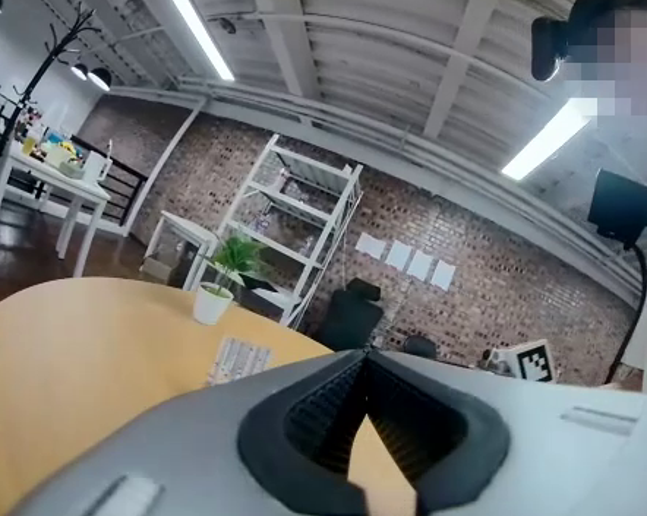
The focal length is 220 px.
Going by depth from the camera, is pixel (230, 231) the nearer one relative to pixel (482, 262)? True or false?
False
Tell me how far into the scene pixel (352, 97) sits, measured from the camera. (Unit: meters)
2.32 m
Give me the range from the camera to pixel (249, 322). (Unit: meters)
0.80 m
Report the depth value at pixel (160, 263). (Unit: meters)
2.04 m
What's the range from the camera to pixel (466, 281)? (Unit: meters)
2.24 m
